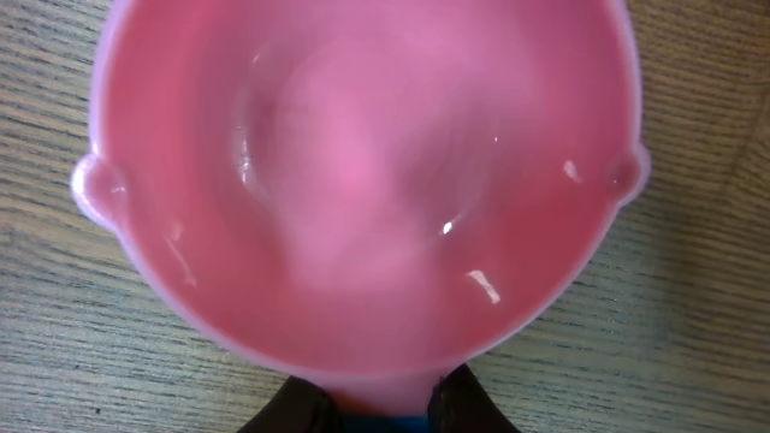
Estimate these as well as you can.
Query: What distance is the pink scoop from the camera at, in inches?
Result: 3.5 in.
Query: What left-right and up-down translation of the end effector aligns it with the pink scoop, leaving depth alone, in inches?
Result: 0.2 in left, 1.6 in up.
